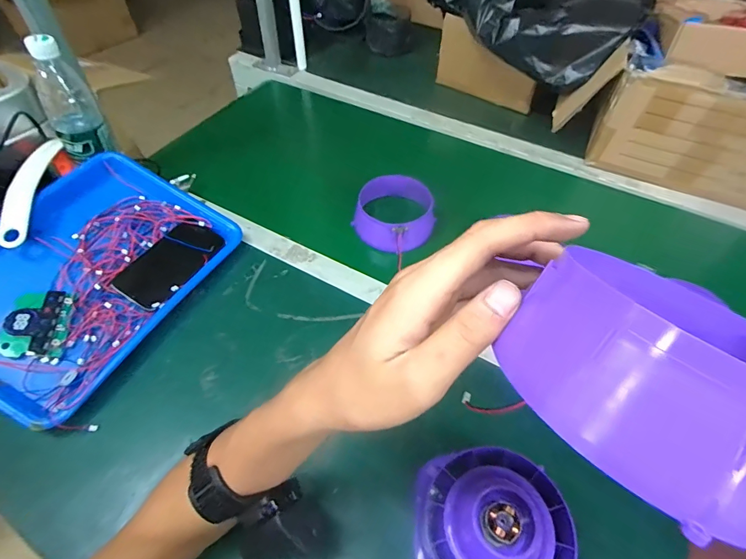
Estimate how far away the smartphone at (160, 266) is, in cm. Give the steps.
Edges: (128, 298), (211, 229)
Real size across the line of sight ≈ 14.7 cm
Apparent size = √((211 − 128)² + (298 − 229)²) = 108 px
Focal length ≈ 410 px
Distance = focal length × real size / apparent size = 410 × 14.7 / 108 = 55.8 cm
